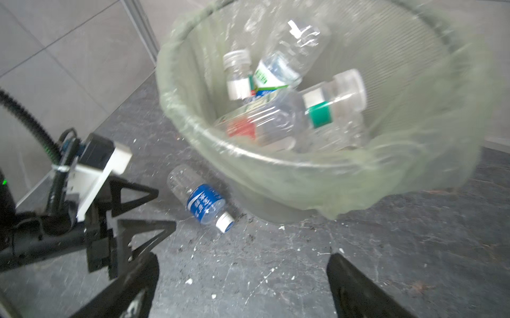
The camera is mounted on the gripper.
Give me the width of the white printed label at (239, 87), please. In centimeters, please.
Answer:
3.6
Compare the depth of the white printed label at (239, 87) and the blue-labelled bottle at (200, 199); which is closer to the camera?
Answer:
white printed label
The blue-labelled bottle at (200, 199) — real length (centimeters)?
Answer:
16.3
